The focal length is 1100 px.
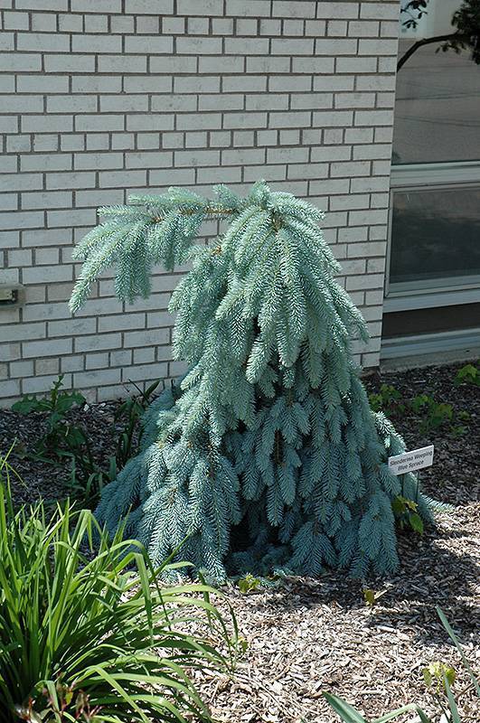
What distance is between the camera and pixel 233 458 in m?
4.45

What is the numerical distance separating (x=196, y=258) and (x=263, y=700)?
1729 millimetres

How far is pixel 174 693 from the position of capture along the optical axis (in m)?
3.30

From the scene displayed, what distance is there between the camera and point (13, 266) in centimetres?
614

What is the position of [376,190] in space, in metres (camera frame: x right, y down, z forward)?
(0.89, -1.11, 7.17)

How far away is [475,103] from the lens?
26.3 feet

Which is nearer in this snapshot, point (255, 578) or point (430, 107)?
point (255, 578)

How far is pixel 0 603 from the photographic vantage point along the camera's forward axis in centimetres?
322

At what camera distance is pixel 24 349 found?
248 inches

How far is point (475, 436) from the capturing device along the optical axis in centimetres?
630

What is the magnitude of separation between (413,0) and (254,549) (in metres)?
4.67

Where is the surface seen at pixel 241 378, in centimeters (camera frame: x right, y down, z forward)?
(1, 7, 429)

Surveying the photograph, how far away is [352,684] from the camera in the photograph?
373cm

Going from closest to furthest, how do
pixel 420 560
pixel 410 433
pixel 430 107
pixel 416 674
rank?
pixel 416 674
pixel 420 560
pixel 410 433
pixel 430 107

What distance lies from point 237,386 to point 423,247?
404cm

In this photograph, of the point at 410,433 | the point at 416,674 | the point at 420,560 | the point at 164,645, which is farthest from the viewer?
the point at 410,433

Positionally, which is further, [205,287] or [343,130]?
[343,130]

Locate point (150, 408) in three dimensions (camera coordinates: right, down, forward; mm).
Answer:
(-389, 202, 4801)

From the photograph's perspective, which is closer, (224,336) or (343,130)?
(224,336)

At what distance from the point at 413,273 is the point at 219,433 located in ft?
13.1

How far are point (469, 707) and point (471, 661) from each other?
289 millimetres

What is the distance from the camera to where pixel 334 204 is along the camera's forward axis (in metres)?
7.02

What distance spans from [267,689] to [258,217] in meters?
1.72
